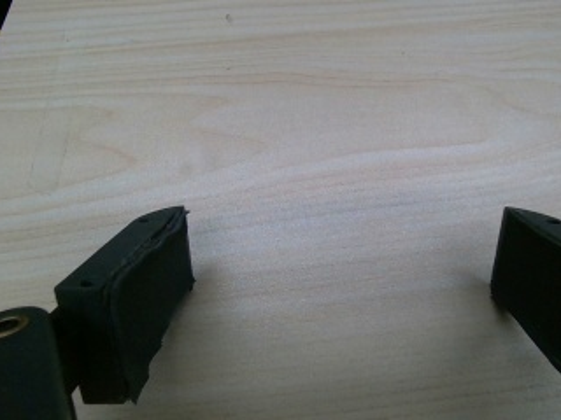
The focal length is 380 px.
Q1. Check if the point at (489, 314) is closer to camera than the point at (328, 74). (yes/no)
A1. Yes

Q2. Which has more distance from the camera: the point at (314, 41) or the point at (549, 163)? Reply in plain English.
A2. The point at (314, 41) is further.

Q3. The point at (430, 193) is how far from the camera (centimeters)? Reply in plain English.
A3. Around 11.5 cm.

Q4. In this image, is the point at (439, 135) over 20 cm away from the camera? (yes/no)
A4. No

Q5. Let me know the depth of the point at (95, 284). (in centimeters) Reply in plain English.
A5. 6.6 cm.

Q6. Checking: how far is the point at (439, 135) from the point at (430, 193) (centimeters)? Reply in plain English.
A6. It's about 2.3 cm.

